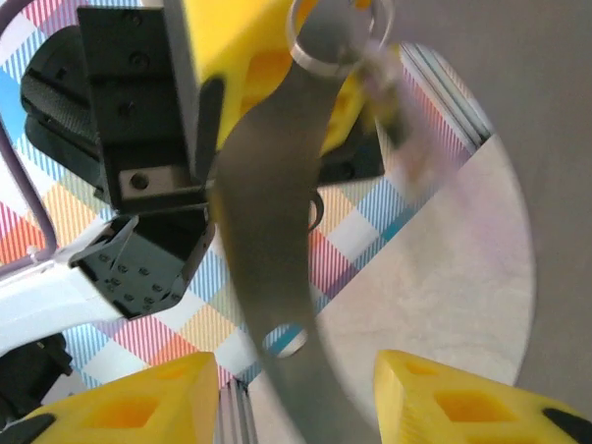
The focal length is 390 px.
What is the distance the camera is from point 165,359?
77.2cm

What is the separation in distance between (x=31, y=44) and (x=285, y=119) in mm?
720

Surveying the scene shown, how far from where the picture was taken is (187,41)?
8.4 cm

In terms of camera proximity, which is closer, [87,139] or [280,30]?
[280,30]

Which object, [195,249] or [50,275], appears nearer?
[195,249]

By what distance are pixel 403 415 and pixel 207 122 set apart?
0.241 feet

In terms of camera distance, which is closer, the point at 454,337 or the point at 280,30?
the point at 280,30

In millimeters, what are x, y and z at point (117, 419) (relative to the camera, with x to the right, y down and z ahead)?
(-34, 37, 71)

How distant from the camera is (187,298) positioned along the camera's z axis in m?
0.754

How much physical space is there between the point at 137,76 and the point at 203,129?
53 millimetres

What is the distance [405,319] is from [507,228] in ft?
0.643

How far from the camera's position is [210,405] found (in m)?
0.088

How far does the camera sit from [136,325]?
742mm

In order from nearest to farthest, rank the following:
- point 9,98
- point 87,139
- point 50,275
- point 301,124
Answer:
1. point 301,124
2. point 87,139
3. point 50,275
4. point 9,98

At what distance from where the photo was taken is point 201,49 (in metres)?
0.077

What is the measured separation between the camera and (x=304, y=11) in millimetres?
72

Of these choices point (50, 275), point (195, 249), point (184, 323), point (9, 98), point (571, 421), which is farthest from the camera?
point (184, 323)

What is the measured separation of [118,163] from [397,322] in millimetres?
531

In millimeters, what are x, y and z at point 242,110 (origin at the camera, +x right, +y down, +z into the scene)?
(-13, -26, 89)

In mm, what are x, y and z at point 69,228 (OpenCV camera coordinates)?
(-406, 11, 677)

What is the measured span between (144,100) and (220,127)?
5.2cm

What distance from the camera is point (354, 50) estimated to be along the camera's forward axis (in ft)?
0.262

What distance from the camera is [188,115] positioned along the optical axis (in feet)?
0.319
